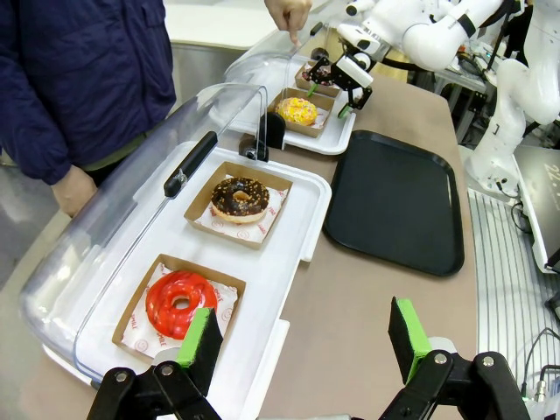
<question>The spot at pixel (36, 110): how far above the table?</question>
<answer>16.7 cm.</answer>
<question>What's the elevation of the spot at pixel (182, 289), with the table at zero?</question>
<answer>4.2 cm.</answer>
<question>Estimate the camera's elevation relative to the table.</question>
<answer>40.1 cm.</answer>
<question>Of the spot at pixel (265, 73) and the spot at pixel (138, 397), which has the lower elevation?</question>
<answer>The spot at pixel (265, 73).</answer>
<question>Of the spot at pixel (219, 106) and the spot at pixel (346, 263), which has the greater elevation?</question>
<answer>The spot at pixel (219, 106).</answer>
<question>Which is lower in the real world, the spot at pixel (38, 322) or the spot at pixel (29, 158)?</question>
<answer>The spot at pixel (29, 158).</answer>
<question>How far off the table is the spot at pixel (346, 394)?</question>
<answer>0.0 cm.</answer>
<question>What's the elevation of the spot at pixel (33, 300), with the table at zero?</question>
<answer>16.9 cm.</answer>
